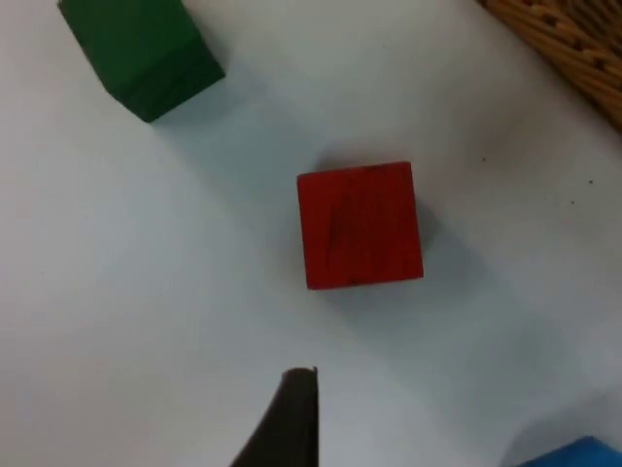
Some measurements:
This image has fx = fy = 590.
<question>With x increasing toward the image's left edge, which of the red cube at [357, 211] or the green cube at [143, 46] has the smaller x?</question>
<answer>The red cube.</answer>
<question>Laying a cloth over one half of the frame, right or left, which half leaves the green cube at [143, 46] covered?</question>
<answer>Left.</answer>
<question>If you faced the camera, which of your ears, right or left, would be farther from the basket at [575, 33]?</question>
<answer>Right.</answer>
<question>If a marble started at the basket at [575, 33] and rolled straight toward the right edge of the photo, would it cross the photo's centre line?</question>
<answer>No.</answer>
